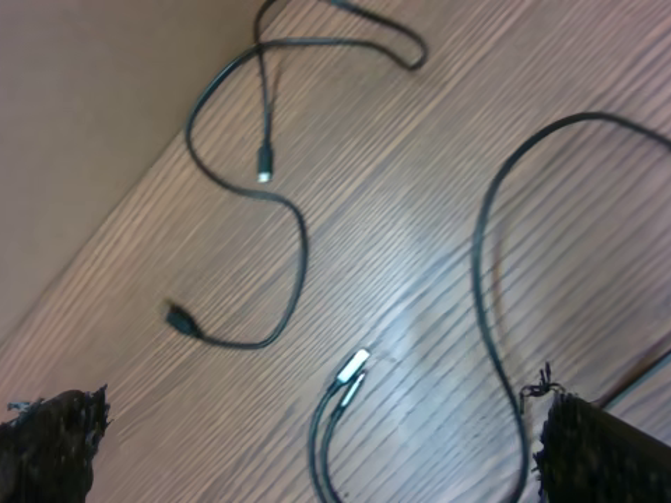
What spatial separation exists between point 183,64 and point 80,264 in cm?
22.1

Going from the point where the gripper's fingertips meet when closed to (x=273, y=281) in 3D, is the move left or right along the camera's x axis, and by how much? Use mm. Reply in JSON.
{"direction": "left", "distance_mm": 50}

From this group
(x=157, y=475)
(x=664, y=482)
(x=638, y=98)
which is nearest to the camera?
(x=664, y=482)

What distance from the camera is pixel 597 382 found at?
295mm

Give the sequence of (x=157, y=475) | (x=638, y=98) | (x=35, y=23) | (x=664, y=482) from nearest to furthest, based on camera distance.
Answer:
(x=664, y=482) < (x=35, y=23) < (x=638, y=98) < (x=157, y=475)

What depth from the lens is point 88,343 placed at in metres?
0.427

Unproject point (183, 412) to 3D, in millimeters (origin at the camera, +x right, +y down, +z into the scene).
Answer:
(-130, 139, 386)

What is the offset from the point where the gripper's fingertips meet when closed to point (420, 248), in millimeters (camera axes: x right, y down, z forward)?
(65, -37, 245)

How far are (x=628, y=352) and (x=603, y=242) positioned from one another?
7.2 centimetres

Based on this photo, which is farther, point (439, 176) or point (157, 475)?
point (157, 475)

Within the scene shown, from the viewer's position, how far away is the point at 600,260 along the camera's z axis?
0.992 feet

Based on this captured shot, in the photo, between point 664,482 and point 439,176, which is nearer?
point 664,482

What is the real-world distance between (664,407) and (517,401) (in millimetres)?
85

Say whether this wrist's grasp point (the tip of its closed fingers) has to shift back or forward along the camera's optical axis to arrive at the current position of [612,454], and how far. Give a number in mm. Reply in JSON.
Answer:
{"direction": "back", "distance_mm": 20}

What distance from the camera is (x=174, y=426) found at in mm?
388

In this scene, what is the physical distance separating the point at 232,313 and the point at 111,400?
15.0 cm

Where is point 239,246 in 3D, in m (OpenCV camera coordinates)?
(-0.082, -0.004, 0.387)

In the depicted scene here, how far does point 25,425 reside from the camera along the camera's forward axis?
7.2 cm

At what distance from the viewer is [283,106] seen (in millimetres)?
390

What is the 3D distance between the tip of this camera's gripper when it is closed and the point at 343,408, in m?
0.261

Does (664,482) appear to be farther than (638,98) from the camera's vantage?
No

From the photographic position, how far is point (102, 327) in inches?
16.70

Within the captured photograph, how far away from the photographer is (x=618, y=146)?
1.005ft

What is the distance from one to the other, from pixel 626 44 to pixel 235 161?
1.011 feet

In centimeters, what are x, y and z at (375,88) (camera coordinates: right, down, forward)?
(3.2, -13.2, 36.5)

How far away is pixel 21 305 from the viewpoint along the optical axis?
1.453ft

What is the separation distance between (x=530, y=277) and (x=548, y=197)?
0.057m
